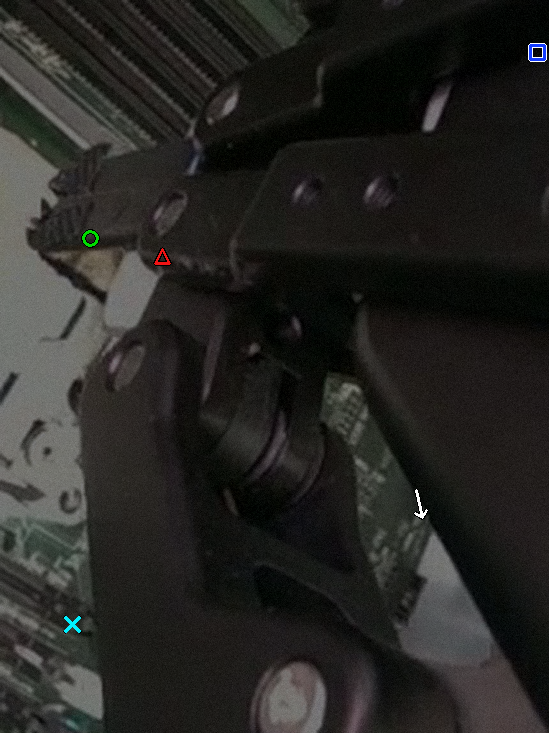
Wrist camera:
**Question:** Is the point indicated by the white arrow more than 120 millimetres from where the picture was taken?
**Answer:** Yes.

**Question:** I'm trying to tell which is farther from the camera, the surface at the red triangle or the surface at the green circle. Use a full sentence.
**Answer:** Ranking the surface at the red triangle and the surface at the green circle by depth, the farther comes out as the surface at the green circle.

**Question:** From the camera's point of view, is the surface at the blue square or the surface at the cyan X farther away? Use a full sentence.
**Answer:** Of the surface at the cyan X and the surface at the blue square, the one with the larger depth is the surface at the cyan X.

